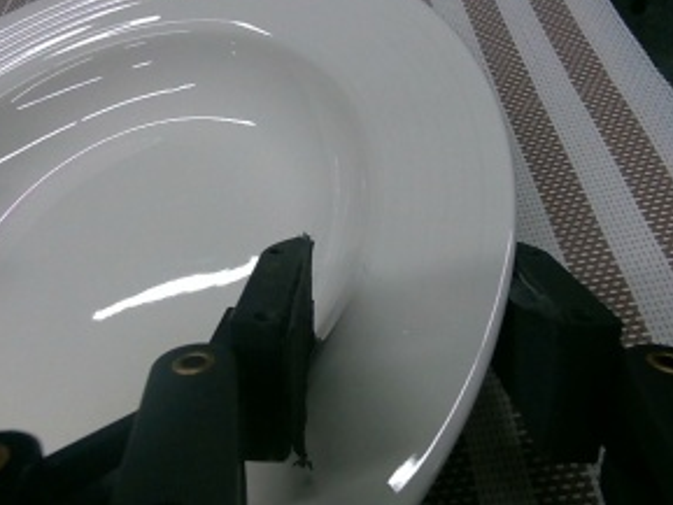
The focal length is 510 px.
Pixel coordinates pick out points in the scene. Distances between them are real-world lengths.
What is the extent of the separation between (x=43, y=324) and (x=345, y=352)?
0.10m

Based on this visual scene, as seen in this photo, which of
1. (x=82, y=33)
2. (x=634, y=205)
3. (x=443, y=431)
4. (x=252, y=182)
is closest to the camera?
(x=443, y=431)

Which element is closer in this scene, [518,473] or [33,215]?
[518,473]

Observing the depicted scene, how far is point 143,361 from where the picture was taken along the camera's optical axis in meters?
0.12

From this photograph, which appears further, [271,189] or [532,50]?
[532,50]

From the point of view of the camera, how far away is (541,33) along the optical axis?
17.3cm

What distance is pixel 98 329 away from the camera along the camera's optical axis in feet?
0.44

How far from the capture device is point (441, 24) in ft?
0.38

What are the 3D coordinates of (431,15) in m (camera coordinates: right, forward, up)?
(0.023, 0.119, 0.057)

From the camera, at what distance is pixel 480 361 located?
0.07 meters

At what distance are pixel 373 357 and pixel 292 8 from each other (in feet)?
0.39

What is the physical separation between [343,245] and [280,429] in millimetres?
49

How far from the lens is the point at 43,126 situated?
17.7cm

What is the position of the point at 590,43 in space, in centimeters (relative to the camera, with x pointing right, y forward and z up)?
(8.6, 16.5, 7.1)

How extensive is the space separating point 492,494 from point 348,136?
0.09m

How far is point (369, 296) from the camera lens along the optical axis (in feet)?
0.28

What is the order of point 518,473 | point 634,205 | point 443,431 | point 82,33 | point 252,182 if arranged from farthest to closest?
point 82,33 → point 252,182 → point 634,205 → point 518,473 → point 443,431

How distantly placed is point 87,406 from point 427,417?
0.09 m

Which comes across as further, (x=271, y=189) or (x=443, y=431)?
(x=271, y=189)

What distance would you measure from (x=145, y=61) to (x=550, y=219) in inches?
5.59

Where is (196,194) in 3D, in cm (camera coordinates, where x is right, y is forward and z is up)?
(-4.3, 15.8, 1.8)

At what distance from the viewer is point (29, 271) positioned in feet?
0.52

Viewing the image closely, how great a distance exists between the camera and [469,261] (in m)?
0.08
